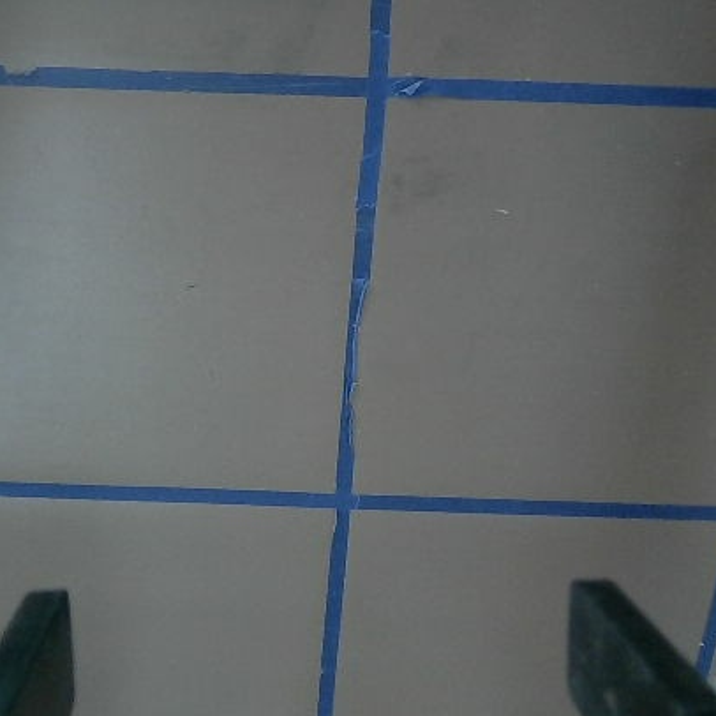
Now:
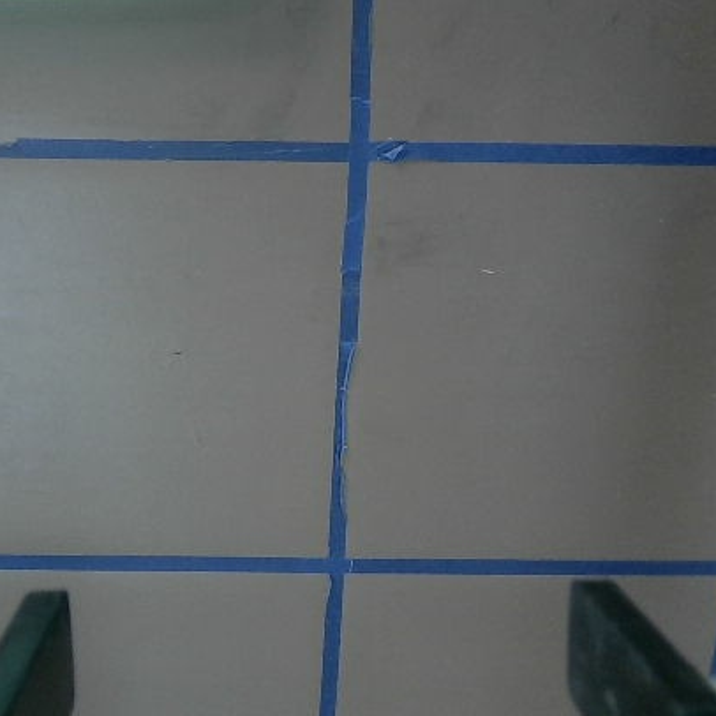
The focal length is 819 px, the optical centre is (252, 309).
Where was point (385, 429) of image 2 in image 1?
[395, 367]
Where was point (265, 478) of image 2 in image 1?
[275, 414]
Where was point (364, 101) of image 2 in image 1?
[384, 35]
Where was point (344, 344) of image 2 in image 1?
[357, 281]
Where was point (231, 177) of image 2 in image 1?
[249, 110]
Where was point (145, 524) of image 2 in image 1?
[156, 456]
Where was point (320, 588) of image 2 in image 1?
[326, 522]
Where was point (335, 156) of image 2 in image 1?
[354, 90]
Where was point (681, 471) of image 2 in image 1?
[687, 417]
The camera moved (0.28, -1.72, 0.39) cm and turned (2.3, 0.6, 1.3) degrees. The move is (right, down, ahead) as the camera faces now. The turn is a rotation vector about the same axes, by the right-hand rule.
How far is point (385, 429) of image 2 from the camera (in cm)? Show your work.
In image 1: (395, 367)
Lens distortion: small
With the camera's turn undone = (395, 367) rotated by (-2.3, -0.6, -1.3) degrees = (388, 397)
Parallax in y = 397 - 429 = -32 px
Pixels from centre = 397 - 309 = 88 px
Depth = (focal length × move down - pixels from centre × move ahead) / parallax = (819 × (-1.72) - 88 × 0.39) / (-32) = (-1408.68 - 34.32) / (-32) = -1443 / (-32) = 45.1 cm
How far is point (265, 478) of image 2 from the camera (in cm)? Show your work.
In image 1: (275, 414)
Lens distortion: small
With the camera's turn undone = (275, 414) rotated by (-2.3, -0.6, -1.3) degrees = (269, 447)
Parallax in y = 447 - 478 = -31 px
Pixels from centre = 447 - 309 = 138 px
Depth = (focal length × move down - pixels from centre × move ahead) / parallax = (819 × (-1.72) - 138 × 0.39) / (-31) = (-1408.68 - 53.82) / (-31) = -1462.5 / (-31) = 47.2 cm
